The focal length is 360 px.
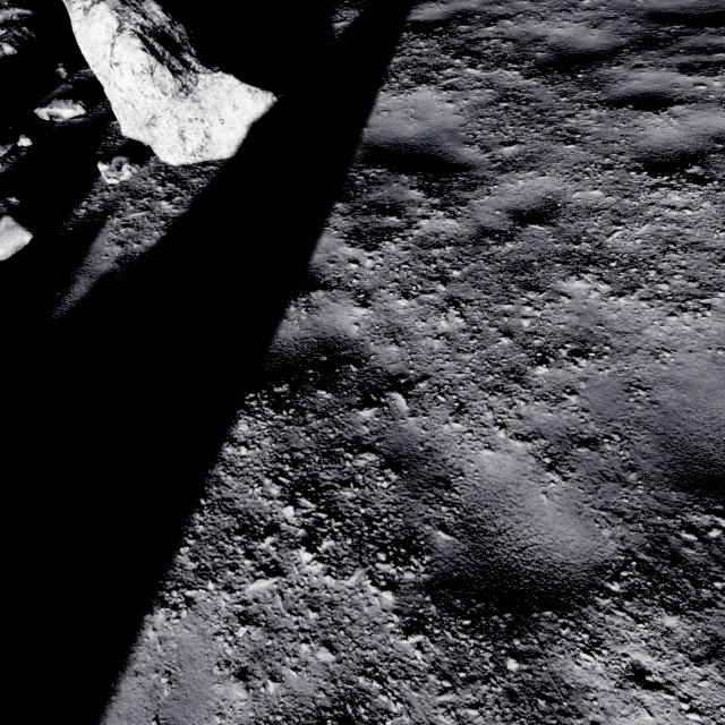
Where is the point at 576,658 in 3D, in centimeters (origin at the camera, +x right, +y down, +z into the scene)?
(117, 162, 198)

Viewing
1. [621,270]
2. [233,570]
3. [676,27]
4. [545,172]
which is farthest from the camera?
[676,27]

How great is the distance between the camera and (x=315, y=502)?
2.51m

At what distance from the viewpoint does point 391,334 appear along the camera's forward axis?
121 inches

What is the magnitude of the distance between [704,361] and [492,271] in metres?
1.62

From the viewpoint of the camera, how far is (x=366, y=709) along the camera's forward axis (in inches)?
78.4

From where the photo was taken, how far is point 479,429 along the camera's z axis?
8.53 feet

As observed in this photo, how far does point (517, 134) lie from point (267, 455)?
4199 millimetres

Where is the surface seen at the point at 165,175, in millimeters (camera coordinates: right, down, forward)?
(-2438, -2325, 4496)

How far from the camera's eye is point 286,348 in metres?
3.14

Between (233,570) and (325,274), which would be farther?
(325,274)

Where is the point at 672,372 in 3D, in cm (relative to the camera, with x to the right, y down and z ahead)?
(218, 7, 255)

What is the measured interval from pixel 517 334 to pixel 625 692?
218cm

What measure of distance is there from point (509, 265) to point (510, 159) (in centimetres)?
144

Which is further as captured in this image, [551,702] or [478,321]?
[478,321]

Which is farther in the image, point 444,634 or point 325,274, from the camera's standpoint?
point 325,274

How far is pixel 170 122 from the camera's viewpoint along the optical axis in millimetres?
4281

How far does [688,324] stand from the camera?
8.81ft

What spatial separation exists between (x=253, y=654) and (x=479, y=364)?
7.94 ft

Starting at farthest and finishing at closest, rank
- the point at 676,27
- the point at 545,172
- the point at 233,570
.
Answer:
1. the point at 676,27
2. the point at 545,172
3. the point at 233,570

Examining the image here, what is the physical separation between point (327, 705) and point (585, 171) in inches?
185

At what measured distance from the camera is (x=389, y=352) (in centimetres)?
300

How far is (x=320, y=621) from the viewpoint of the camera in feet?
7.21
